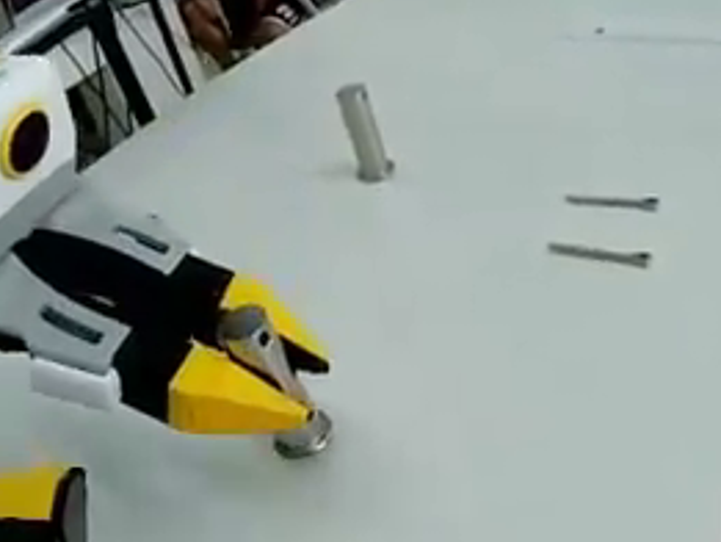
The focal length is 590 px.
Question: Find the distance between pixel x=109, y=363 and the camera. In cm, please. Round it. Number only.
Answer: 18

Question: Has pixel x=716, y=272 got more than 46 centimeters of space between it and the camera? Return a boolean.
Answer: false

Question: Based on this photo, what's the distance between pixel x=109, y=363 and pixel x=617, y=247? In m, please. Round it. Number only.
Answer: 0.23

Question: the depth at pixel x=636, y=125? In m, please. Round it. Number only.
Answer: 0.35

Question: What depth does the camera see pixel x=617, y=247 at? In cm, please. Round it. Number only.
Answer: 27

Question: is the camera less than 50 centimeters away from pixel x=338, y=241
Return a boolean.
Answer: true

